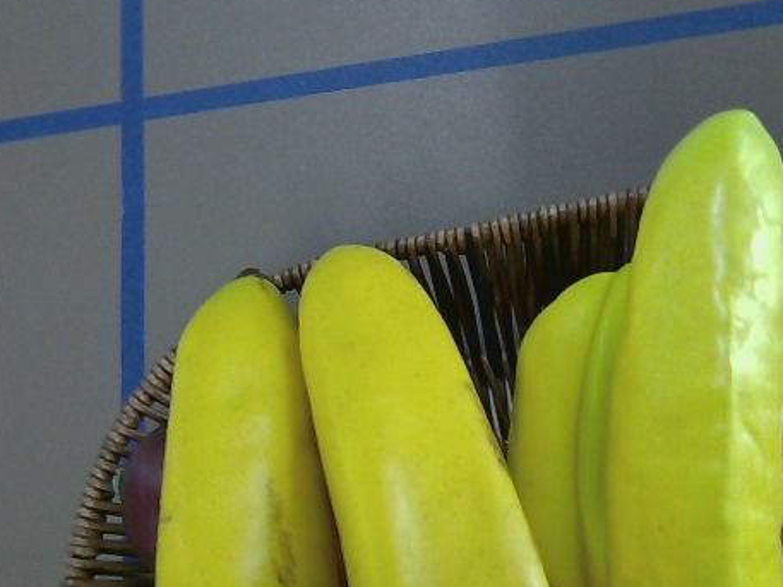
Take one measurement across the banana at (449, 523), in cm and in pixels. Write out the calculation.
Real span ≈ 2.9 cm
Opposite edges: (343, 548), (520, 508)
Span in pixels = √((520 − 343)² + (548 − 508)²) = 181 px
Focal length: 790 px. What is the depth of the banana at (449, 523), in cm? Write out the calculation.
Depth = focal length × real span ÷ span in pixels = 790 × 2.9 ÷ 181 = 12.7 cm
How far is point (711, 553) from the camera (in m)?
0.17
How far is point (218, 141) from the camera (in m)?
0.32
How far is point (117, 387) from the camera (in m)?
0.31
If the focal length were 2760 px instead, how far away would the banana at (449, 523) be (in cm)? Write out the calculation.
Depth = focal length × real span ÷ span in pixels = 2760 × 2.9 ÷ 181 = 44.2 cm
